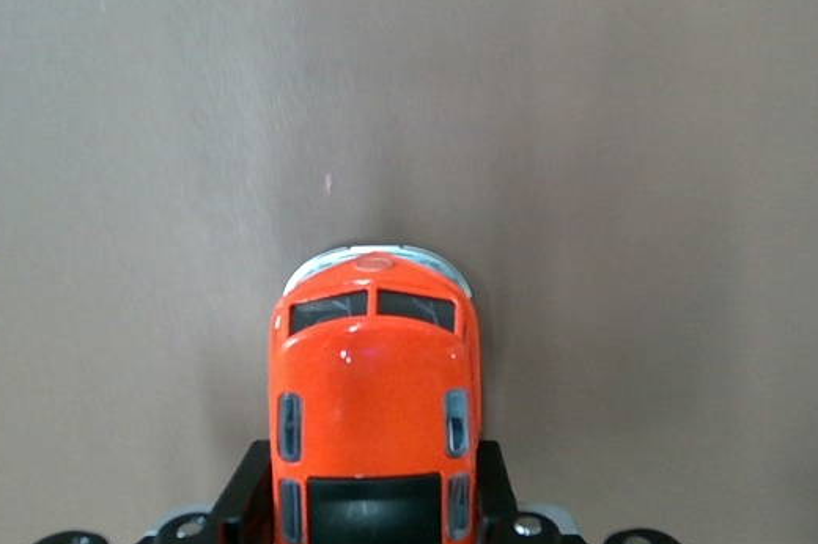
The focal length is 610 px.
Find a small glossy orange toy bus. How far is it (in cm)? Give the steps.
Position in the image: (373, 374)
Opposite edges: (269, 428), (480, 428)
Span in the image = 480 − 269 = 211 px
Physical span ≈ 4.5 cm
Distance from the camera = focal length × physical span / span in the image = 610 × 4.5 / 211 = 13.0 cm
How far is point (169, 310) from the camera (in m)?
0.162
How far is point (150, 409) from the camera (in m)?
0.163
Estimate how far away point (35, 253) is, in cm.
16.0
